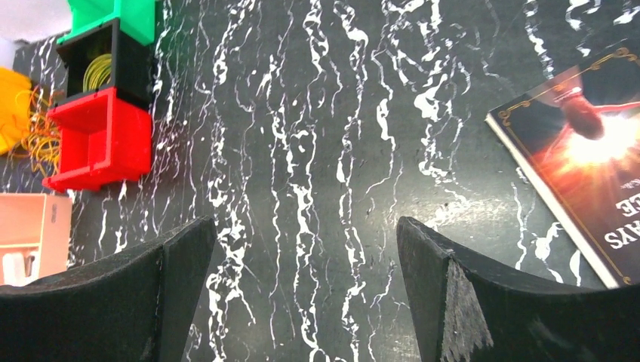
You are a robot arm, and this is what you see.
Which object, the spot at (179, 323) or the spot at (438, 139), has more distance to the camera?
The spot at (438, 139).
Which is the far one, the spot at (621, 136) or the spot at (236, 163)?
The spot at (236, 163).
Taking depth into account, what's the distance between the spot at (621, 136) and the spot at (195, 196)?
49.9 cm.
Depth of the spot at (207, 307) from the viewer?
43.4 cm.
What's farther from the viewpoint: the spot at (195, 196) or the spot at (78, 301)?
The spot at (195, 196).
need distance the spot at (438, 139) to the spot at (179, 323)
33.4 cm.
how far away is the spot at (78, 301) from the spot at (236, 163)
40.8 cm.
